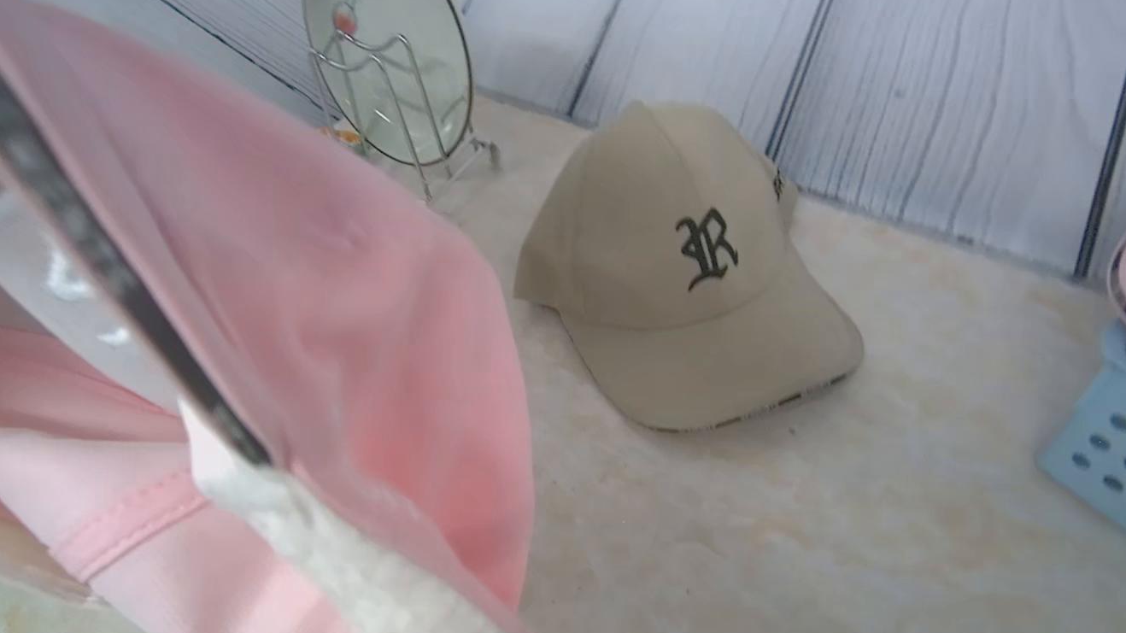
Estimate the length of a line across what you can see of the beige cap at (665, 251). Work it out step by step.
Real size: about 20.0 cm
Endpoints: (575, 151), (796, 398)
Size in the image = sqrt((796 - 575)^2 + (398 - 151)^2) = 331 px
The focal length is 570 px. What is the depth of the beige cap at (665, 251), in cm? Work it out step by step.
Distance from the camera = focal length * real size / size in the image = 570 * 20.0 / 331 = 34.4 cm
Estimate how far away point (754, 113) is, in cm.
48.3
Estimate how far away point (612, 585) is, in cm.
30.3
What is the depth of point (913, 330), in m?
0.365
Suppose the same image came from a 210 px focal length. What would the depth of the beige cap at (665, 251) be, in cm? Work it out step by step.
Distance from the camera = focal length * real size / size in the image = 210 * 20.0 / 331 = 12.7 cm
